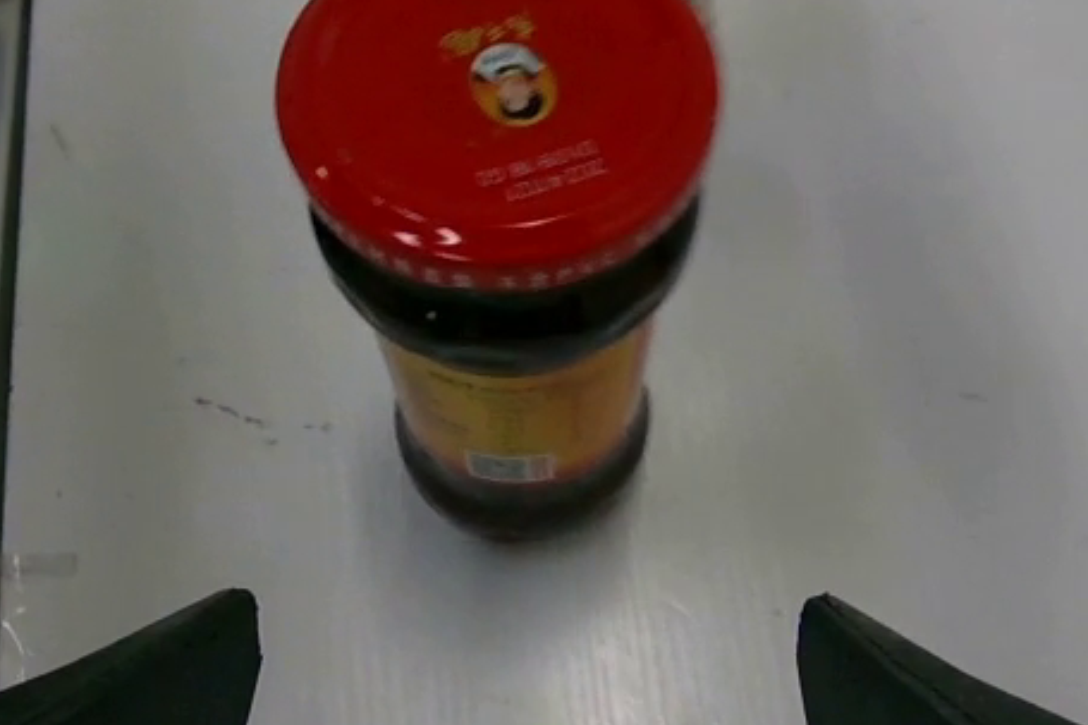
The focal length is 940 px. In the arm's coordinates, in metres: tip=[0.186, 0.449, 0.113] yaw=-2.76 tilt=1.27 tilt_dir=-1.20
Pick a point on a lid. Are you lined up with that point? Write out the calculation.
Lid: at (498, 94)
Going straight down, the gripper lands at: (534, 717)
Offset right in the image ≈ -0.004 m
Offset up in the image ≈ 0.066 m
Image right, in the arm's axes = (cos(yaw), sin(yaw)) = (cos(-2.76), sin(-2.76)) = (-0.928, -0.372)
Image up, in the arm's axes = (-sin(yaw), cos(yaw)) = (0.372, -0.928)
Move = offset right × image right + offset up × image up = -0.004 × (-0.928, -0.372) + 0.066 × (0.372, -0.928) = (0.028, -0.060) m
Target = tip + move = (0.186, 0.449) + (0.028, -0.060) = (0.214, 0.389) m
Length of the move = √(0.028² + (-0.060)²) = 0.066 m
Lined up (within 0.02 m)? 0.066 ≥ 0.02, so no
